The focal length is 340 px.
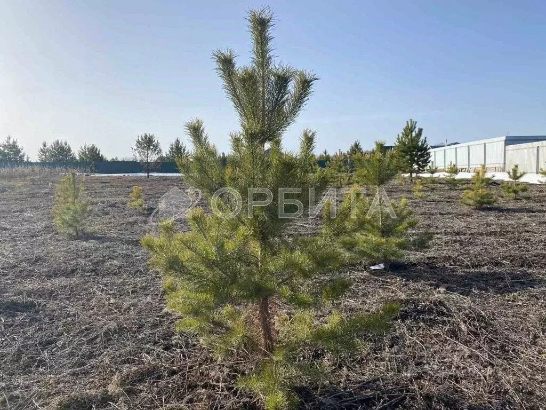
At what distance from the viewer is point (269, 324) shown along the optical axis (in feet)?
8.39

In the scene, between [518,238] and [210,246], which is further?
[518,238]

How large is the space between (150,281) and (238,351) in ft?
8.06

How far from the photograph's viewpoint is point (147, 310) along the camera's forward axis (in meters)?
3.76

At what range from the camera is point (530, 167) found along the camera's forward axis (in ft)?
94.9

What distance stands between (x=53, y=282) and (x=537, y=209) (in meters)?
13.0

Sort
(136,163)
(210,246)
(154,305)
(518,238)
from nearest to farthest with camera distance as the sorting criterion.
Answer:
(210,246) < (154,305) < (518,238) < (136,163)

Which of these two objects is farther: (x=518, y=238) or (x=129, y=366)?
(x=518, y=238)

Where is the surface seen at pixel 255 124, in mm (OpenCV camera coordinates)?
(-119, -551, 2350)

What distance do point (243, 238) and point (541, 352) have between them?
8.73 feet

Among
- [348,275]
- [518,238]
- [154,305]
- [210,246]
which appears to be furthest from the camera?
[518,238]

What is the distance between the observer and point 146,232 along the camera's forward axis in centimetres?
779

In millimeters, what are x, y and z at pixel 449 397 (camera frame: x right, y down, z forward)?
(1204, 1313, 2332)

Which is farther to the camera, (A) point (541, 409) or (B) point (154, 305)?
(B) point (154, 305)

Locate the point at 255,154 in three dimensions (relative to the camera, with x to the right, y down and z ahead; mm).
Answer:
(-113, -328, 2232)

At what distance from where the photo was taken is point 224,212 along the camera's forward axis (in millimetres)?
2383

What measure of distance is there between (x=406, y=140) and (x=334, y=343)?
22.0 meters

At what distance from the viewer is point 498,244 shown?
642 centimetres

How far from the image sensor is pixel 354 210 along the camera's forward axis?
2.93 metres

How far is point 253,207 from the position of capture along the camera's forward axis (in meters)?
2.26

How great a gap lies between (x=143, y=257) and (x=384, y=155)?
14.0 ft

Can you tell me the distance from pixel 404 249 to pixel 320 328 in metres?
3.12

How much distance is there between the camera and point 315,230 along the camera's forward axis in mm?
7543
